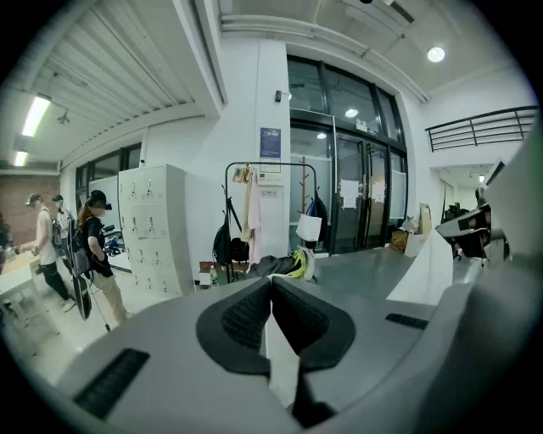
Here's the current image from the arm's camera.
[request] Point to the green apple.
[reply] I don't see the green apple anywhere in the frame.
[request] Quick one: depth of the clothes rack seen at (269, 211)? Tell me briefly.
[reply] I'd estimate 1.89 m.
